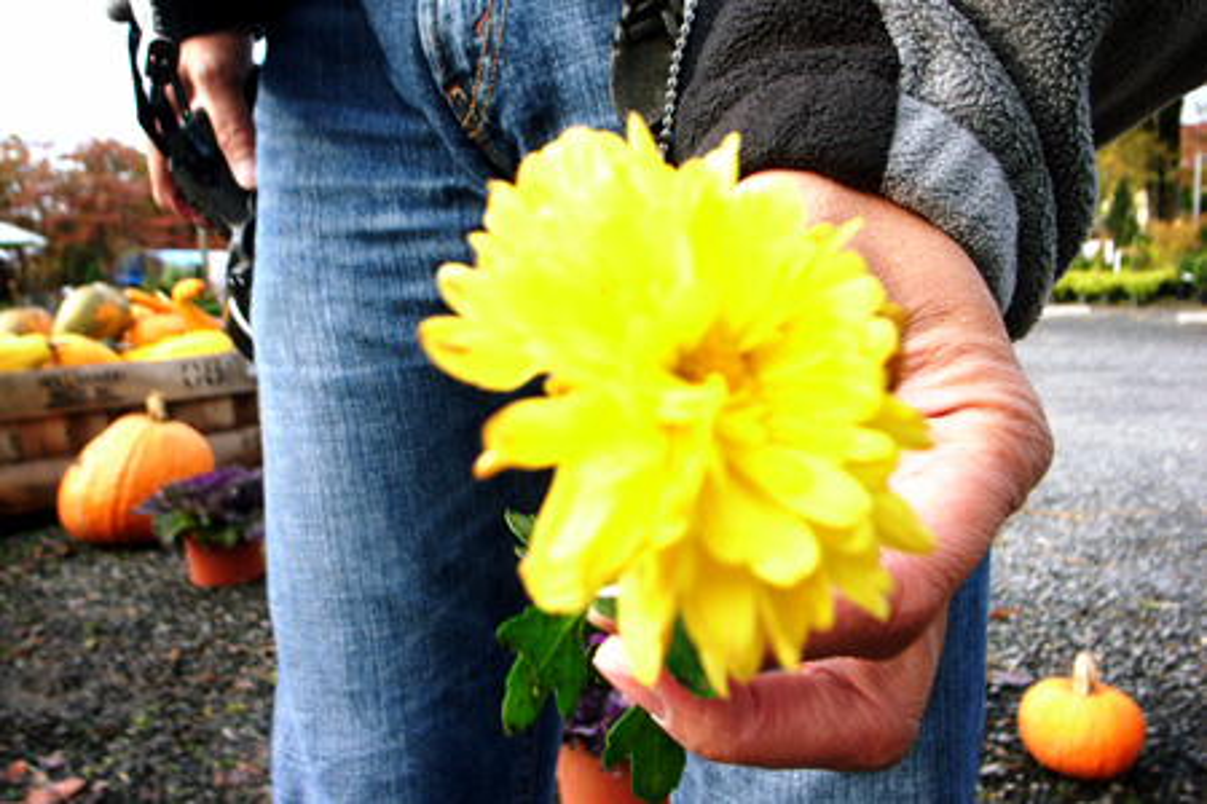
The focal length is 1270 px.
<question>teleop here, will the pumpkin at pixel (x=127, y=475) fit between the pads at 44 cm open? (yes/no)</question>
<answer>yes</answer>
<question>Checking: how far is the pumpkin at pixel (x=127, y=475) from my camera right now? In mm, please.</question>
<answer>2090</answer>
